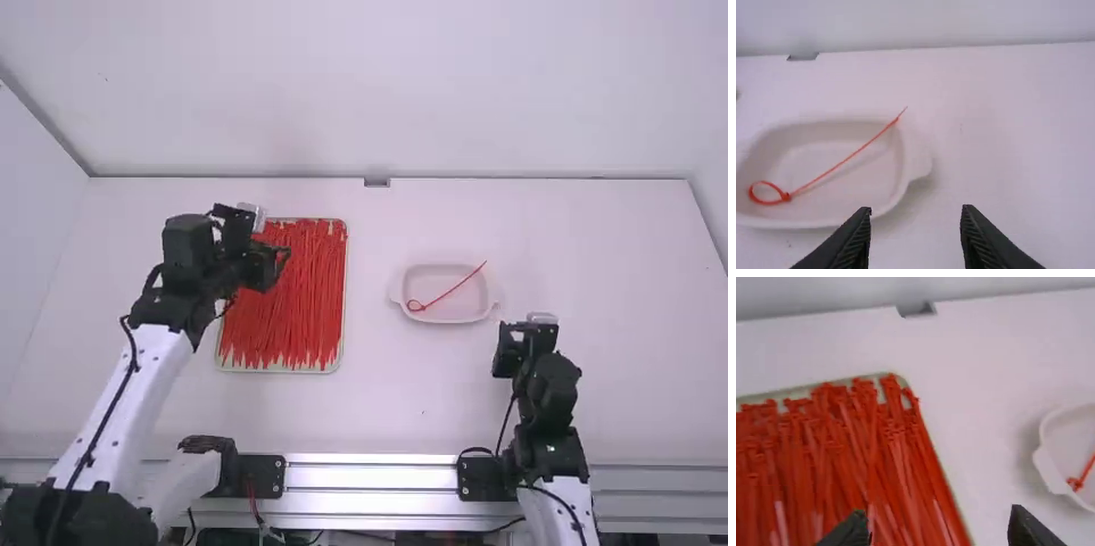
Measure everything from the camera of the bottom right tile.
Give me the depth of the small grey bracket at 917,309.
About 49.6 cm.

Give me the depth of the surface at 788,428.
About 33.0 cm.

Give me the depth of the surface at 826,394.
About 36.1 cm.

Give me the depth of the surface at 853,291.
About 45.9 cm.

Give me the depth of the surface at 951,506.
About 32.3 cm.

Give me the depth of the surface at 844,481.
About 31.0 cm.

